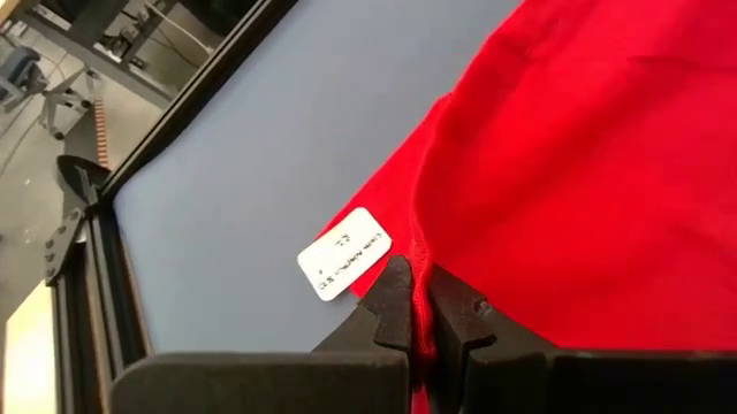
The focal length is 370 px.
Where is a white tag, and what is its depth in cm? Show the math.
Pixel: (343, 253)
Edge pixels: (309, 281), (379, 225)
Size in pixels = sqrt((379 - 309)^2 + (281 - 225)^2) = 90 px
True size ≈ 5.6 cm
Depth = focal length * true size / size in pixels = 370 * 5.6 / 90 = 23.0 cm
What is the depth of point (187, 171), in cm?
33.5
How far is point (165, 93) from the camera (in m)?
2.15
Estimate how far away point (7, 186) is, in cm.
318.0
